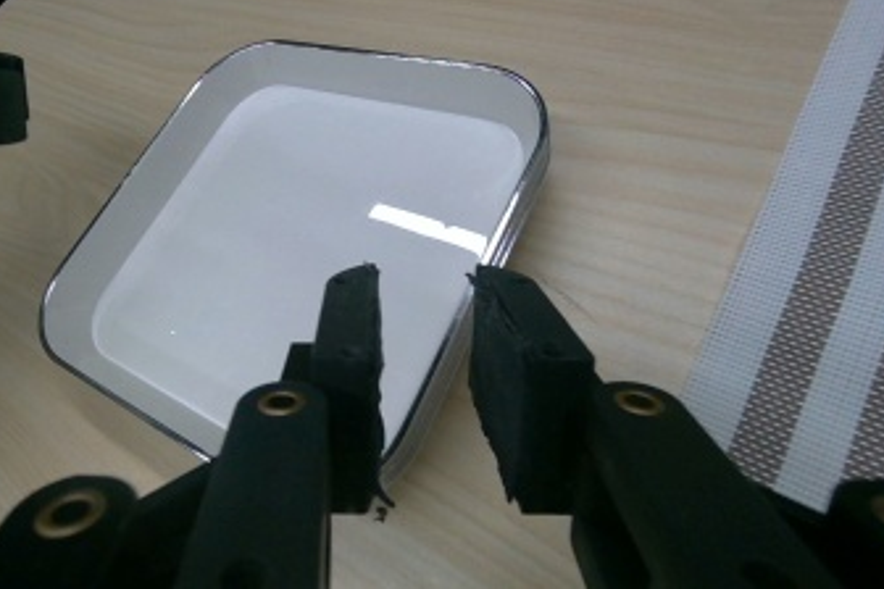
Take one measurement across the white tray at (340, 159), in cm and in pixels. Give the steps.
Actual size ≈ 15.5 cm
Edges: (195, 444), (389, 56)
Apparent size = √((389 - 195)² + (444 - 56)²) = 434 px
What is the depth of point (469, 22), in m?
0.252
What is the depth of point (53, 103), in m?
0.332
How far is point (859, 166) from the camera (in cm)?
16.8
